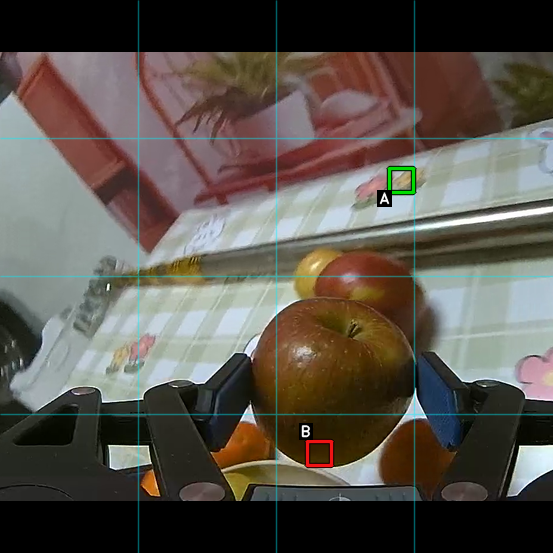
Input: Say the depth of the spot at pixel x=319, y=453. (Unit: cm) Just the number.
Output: 12.3
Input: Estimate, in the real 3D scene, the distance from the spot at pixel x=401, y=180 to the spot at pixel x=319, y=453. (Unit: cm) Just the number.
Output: 35.0
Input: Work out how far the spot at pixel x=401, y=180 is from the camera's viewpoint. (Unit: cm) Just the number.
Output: 42.1
